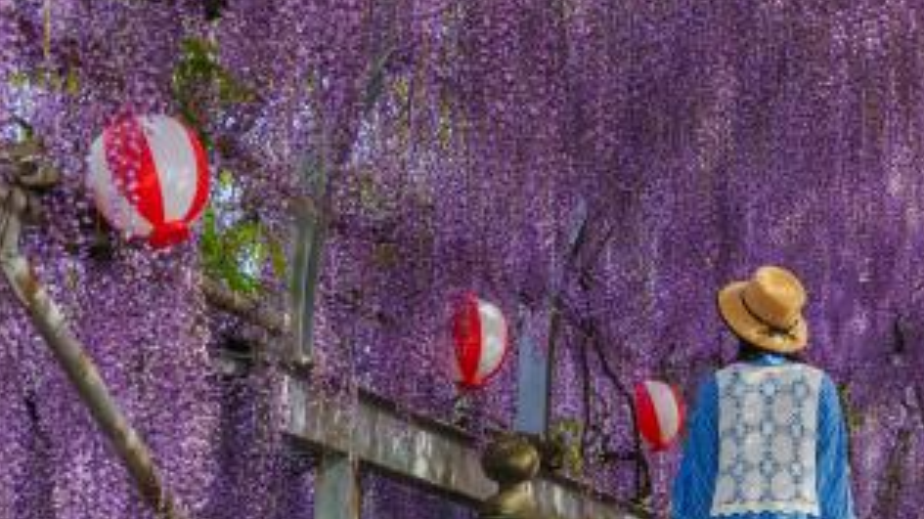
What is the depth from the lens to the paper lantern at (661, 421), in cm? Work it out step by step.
Edge pixels: (657, 379), (657, 454)
Physical size parallel to the image plane: about 36.3 cm
Size in pixels = 454 - 379 = 75 px
Focal length: about 2730 px
Distance = focal length * physical size / size in pixels = 2730 * 36.3 / 75 = 1321.3 cm
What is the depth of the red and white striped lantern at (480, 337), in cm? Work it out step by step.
Edge pixels: (475, 296), (475, 389)
Physical size parallel to the image plane: about 35.9 cm
Size in pixels = 389 - 296 = 93 px
Distance = focal length * physical size / size in pixels = 2730 * 35.9 / 93 = 1053.8 cm
